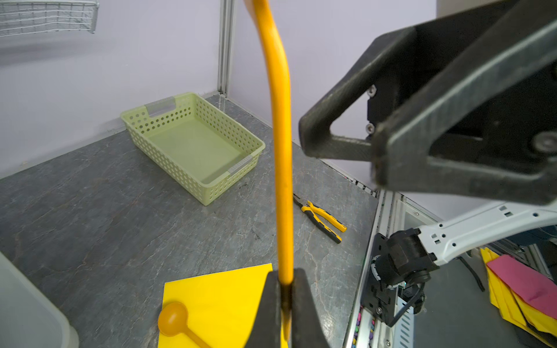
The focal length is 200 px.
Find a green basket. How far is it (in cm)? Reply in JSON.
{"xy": [198, 144], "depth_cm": 57.3}
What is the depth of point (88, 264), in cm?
33.5
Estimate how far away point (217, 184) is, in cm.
41.3
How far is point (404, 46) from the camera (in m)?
0.09
